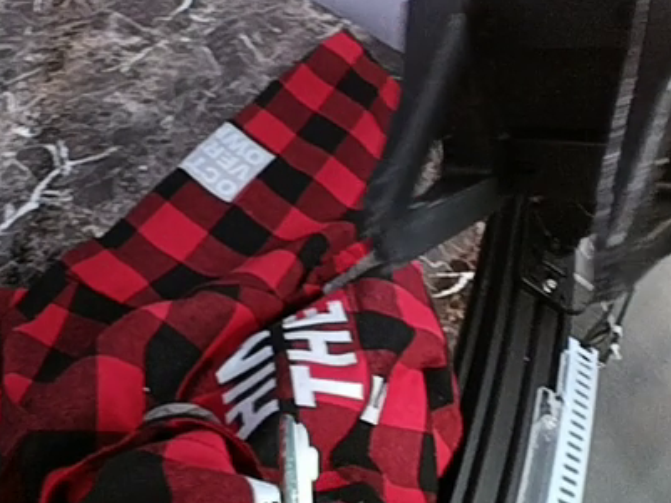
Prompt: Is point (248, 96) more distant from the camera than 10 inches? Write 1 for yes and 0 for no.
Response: 1

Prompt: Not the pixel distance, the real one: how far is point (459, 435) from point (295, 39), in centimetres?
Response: Around 43.1 centimetres

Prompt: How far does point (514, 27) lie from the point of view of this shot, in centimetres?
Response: Around 14.5 centimetres

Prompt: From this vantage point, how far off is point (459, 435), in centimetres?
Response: Around 39.0 centimetres

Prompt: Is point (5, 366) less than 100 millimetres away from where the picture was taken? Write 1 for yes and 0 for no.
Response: 0

